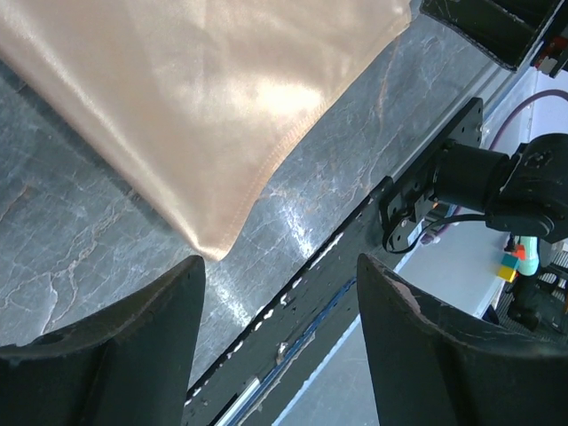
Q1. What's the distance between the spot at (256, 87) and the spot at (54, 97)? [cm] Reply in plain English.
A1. About 10.4 cm.

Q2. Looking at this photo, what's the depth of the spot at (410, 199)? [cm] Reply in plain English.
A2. Looks like 38.6 cm.

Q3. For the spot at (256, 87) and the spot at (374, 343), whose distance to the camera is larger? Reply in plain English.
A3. The spot at (256, 87) lies farther out.

